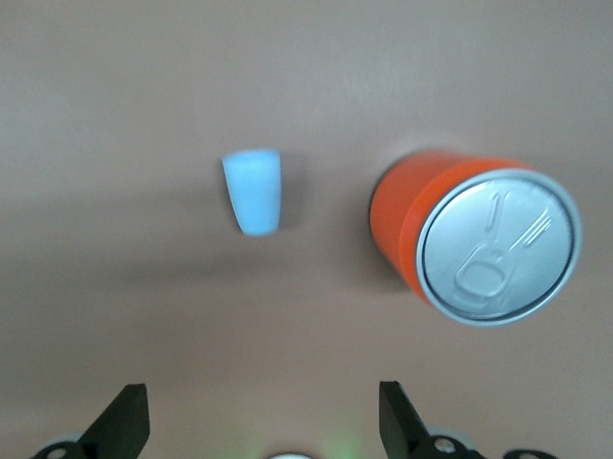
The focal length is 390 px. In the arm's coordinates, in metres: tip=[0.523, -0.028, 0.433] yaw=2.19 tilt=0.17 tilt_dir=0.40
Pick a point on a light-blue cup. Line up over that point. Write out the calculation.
Light-blue cup: pixel (252, 172)
Going straight down, the gripper lands at: (290, 203)
Gap right in the image ≈ -0.047 m
Gap up in the image ≈ 0.053 m
Image right, in the arm's axes = (cos(yaw), sin(yaw)) = (cos(2.19), sin(2.19)) = (-0.580, 0.814)
Image up, in the arm's axes = (-sin(yaw), cos(yaw)) = (-0.814, -0.580)
Move = gap right × image right + gap up × image up = -0.047 × (-0.580, 0.814) + 0.053 × (-0.814, -0.580) = (-0.016, -0.069) m
Goal = tip + move = (0.523, -0.028) + (-0.016, -0.069) = (0.507, -0.097) m
Length of the move = √((-0.016)² + (-0.069)²) = 0.071 m
Lined up already (within 0.02 m)? 0.071 ≥ 0.02, so no
